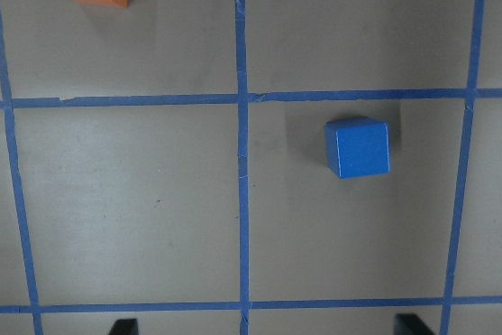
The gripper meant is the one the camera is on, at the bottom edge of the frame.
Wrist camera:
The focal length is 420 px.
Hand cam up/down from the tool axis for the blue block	up
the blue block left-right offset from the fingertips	right: 105 millimeters
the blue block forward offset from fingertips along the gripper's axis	244 millimeters
